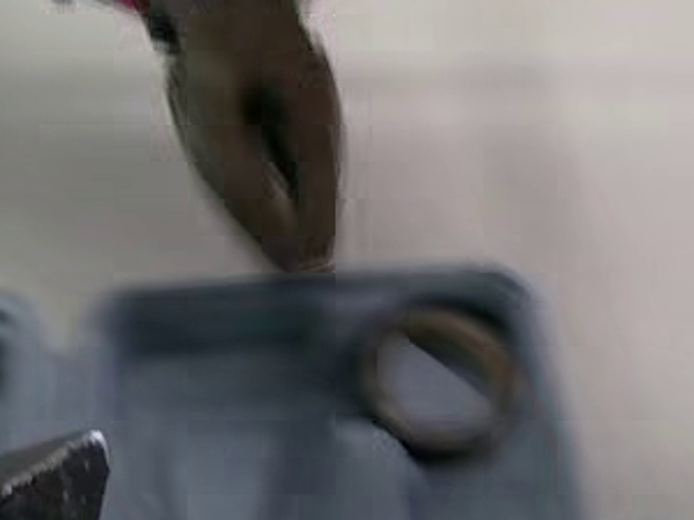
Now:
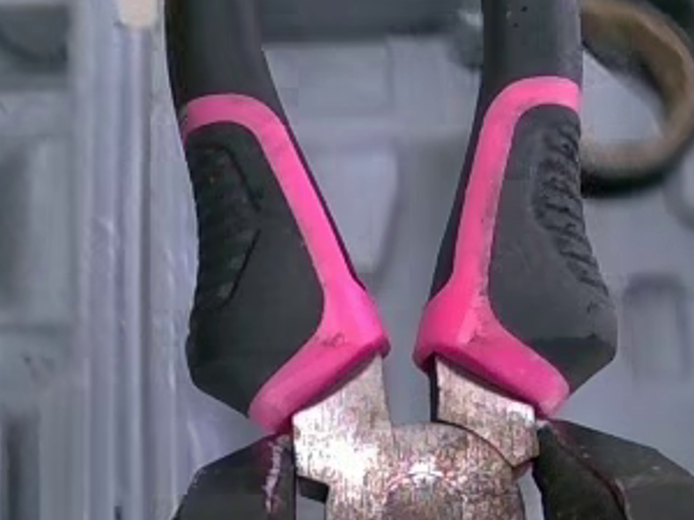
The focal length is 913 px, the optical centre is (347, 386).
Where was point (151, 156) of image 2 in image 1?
hidden
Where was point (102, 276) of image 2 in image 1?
out of view
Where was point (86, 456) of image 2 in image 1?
out of view
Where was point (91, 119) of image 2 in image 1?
[20, 429]
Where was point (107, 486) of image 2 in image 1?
out of view
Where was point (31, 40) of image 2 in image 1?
out of view
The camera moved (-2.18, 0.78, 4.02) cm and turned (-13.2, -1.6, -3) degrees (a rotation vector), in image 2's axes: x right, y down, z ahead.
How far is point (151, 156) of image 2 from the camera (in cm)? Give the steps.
Match in image 1: hidden, so can't triangulate
Depth ≈ 17.8 cm
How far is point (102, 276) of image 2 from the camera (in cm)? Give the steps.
Match in image 1: out of view, so can't triangulate
Depth ≈ 16.9 cm
